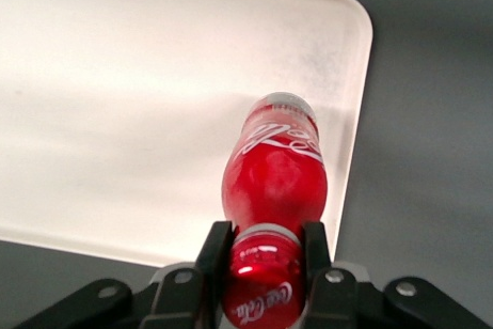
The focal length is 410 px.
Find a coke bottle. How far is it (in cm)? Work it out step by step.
Position in the image: (272, 173)
Opposite edges: (225, 214), (321, 214)
Size in the image = 321 - 225 = 96 px
Real size: about 3.9 cm
Distance from the camera = focal length * real size / size in the image = 410 * 3.9 / 96 = 16.7 cm
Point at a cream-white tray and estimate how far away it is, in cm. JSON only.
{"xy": [104, 93], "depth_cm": 37.3}
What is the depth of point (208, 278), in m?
0.117
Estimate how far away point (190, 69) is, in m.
0.368
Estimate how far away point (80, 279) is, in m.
0.393
